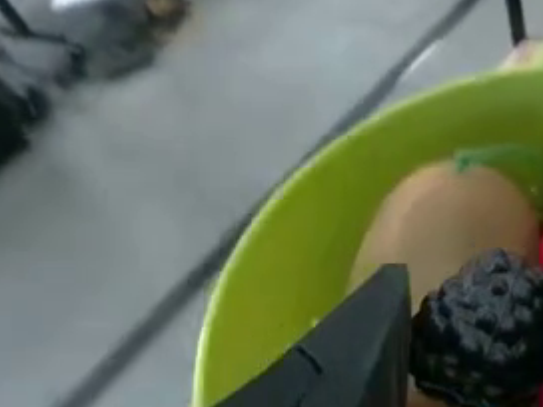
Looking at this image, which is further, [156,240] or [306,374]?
[156,240]

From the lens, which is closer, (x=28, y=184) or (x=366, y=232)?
(x=366, y=232)

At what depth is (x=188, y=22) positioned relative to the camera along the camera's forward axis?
9.561 feet

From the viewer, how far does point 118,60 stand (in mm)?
2836

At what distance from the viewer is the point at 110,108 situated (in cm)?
264.0

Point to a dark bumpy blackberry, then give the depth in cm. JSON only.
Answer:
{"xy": [480, 332], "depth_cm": 9.5}

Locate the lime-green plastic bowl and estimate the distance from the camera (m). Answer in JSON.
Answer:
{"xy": [296, 246], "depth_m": 0.176}

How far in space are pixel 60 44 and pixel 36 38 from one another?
0.321 ft

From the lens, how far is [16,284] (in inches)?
82.81

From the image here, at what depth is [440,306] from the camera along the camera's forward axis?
100 millimetres

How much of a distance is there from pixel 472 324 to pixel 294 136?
6.557 feet

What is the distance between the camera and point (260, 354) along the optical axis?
0.163 metres

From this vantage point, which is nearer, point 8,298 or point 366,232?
point 366,232

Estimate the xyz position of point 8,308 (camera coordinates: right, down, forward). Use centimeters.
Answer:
(-72.2, 29.5, 204.4)

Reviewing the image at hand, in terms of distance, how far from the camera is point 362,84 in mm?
2127

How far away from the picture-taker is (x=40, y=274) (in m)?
2.092

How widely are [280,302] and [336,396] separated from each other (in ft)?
0.348

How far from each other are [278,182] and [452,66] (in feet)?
2.193

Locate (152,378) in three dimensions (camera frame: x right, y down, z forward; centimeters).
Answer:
(-26.9, 41.2, 164.1)
